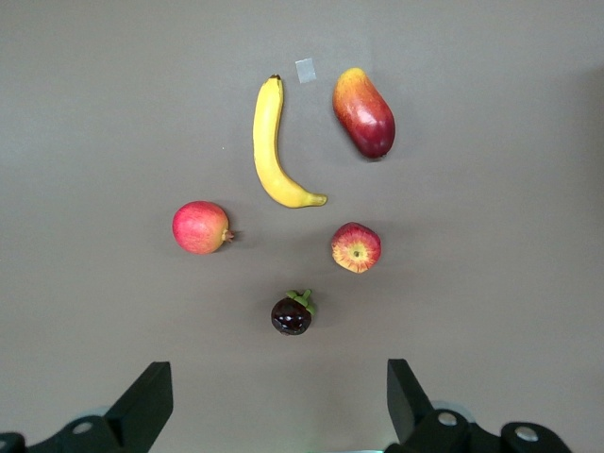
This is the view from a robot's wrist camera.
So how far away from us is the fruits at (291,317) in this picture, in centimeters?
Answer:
54.1 cm
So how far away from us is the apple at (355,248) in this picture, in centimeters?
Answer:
50.6 cm
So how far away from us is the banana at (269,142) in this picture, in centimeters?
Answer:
51.7 cm
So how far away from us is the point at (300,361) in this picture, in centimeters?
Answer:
62.1 cm
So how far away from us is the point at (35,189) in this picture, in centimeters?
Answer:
57.7 cm
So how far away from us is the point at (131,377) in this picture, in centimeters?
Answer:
64.9 cm
